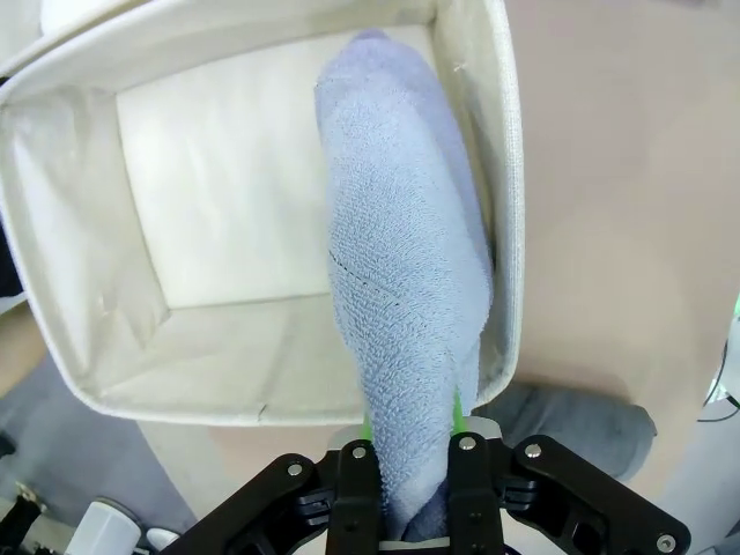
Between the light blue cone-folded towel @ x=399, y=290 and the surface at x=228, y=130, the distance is 8.9in.
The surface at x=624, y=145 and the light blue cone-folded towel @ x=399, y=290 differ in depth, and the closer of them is the light blue cone-folded towel @ x=399, y=290.
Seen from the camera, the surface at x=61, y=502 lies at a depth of 87.0in.
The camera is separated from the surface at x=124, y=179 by 11.5in.
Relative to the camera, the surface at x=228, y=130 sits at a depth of 11.3in.
